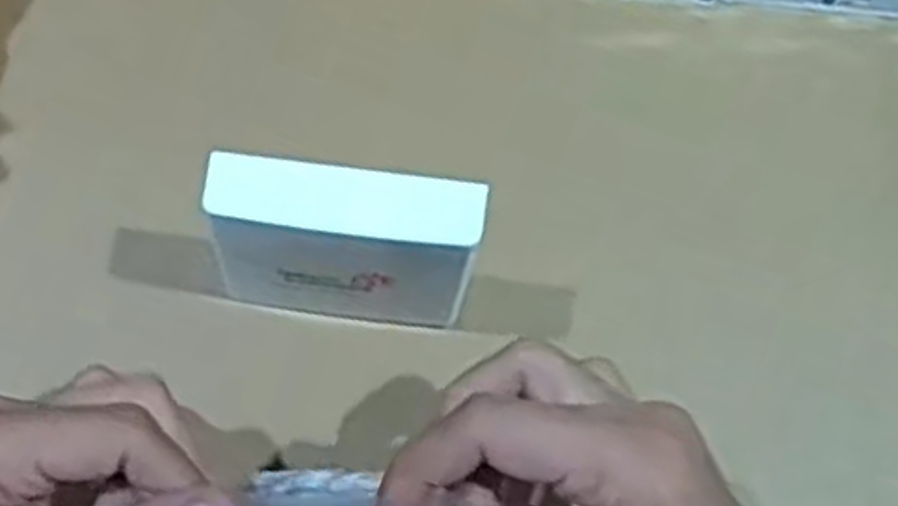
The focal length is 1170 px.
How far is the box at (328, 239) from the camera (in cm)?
39.7
